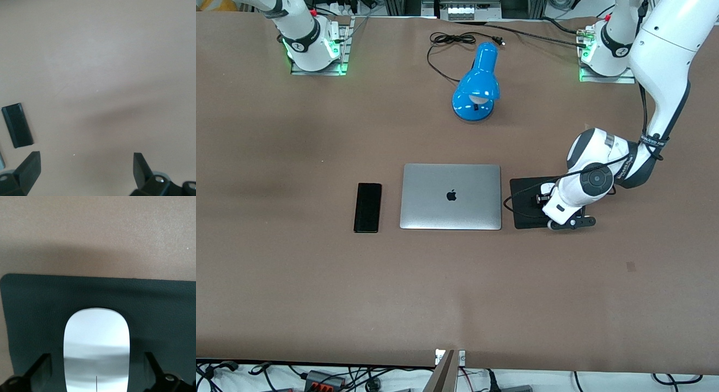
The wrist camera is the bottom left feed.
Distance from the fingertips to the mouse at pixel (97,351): 0.8 inches.
